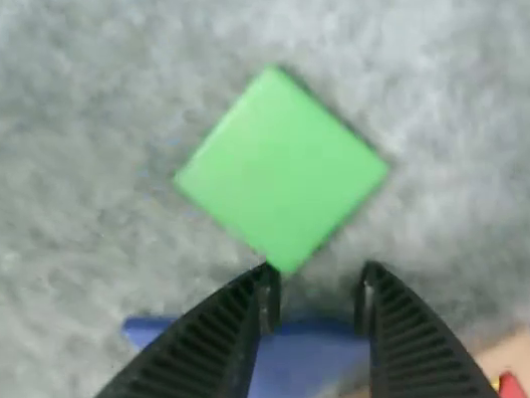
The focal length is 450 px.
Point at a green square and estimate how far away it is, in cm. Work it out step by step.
Location: (281, 167)
Edges: (220, 119), (343, 223)
Apparent size = sqrt((343 - 220)^2 + (223 - 119)^2) = 161 px
Physical size ≈ 3.5 cm
Distance = focal length * physical size / apparent size = 450 * 3.5 / 161 = 9.8 cm
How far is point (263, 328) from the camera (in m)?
0.111
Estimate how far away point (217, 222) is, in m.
0.108
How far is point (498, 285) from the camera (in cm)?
11.9
